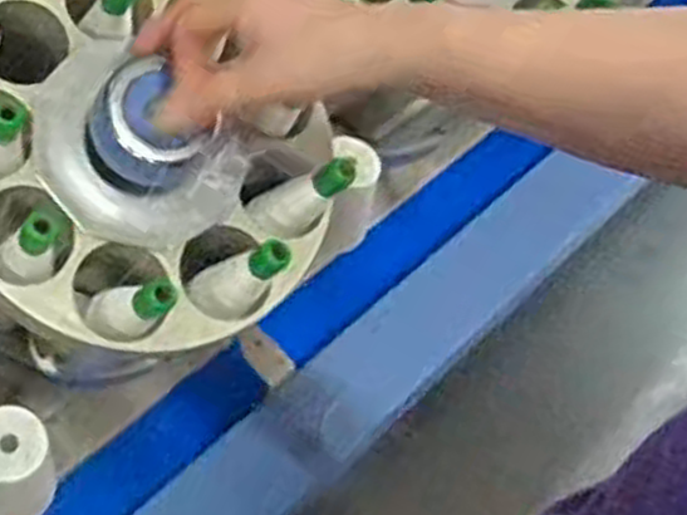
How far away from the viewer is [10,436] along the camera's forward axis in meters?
0.56

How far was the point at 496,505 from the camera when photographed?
1536 mm

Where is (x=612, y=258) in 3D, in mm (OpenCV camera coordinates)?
(370, -7, 1483)

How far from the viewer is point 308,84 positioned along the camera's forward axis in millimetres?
481

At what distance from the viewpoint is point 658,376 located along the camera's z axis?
5.035 ft

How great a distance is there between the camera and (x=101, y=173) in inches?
20.86

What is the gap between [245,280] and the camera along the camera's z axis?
1.816 ft

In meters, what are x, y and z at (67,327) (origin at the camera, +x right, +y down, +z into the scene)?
(-0.153, 0.039, 0.508)

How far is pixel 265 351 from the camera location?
3.480 ft

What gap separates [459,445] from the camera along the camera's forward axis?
60.56 inches

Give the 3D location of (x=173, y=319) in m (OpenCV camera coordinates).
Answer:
(-0.099, 0.036, 0.540)

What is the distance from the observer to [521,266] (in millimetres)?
1494
